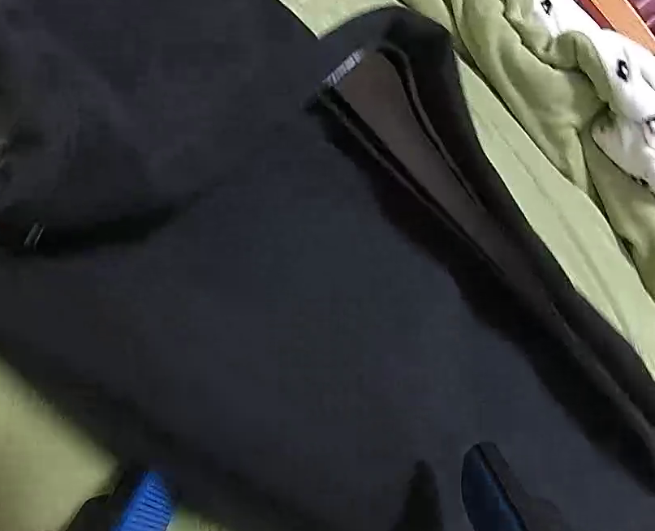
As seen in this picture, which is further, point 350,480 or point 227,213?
point 227,213

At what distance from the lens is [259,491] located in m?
0.10

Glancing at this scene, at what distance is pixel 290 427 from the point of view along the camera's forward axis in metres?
0.11

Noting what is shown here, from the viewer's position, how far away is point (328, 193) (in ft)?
0.55

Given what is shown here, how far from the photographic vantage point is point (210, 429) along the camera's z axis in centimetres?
10.3

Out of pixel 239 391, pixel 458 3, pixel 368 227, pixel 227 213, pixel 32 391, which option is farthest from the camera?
pixel 458 3

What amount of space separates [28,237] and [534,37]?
22.27 inches

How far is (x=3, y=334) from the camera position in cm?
9.0

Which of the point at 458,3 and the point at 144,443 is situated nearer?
the point at 144,443

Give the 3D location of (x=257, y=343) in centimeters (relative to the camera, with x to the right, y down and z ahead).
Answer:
(-1.7, 1.9, 12.3)

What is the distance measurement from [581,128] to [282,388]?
57.9cm

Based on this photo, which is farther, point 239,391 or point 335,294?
point 335,294

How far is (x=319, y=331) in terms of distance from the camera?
5.36 inches

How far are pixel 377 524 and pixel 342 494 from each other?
0.52 inches

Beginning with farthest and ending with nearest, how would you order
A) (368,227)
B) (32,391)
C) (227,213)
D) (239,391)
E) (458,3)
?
(458,3), (368,227), (227,213), (239,391), (32,391)

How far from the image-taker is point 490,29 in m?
0.50

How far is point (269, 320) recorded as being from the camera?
12.9 centimetres

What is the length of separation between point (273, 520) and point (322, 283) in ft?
0.23

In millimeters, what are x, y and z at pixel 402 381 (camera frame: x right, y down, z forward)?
(22, 34, 142)

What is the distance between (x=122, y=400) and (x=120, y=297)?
23mm

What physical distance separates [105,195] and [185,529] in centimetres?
7.7

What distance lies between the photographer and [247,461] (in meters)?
0.10

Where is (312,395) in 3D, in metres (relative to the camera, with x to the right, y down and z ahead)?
(-0.004, 0.033, 0.123)
